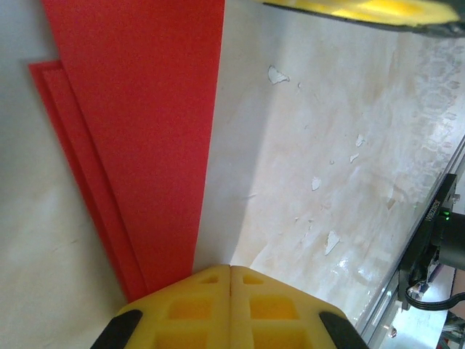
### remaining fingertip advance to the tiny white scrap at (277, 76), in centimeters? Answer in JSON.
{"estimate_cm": 3.3}

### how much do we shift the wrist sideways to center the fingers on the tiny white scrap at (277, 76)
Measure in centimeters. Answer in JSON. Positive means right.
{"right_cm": 1.6}

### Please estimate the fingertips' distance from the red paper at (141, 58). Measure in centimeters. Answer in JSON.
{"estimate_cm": 7.1}

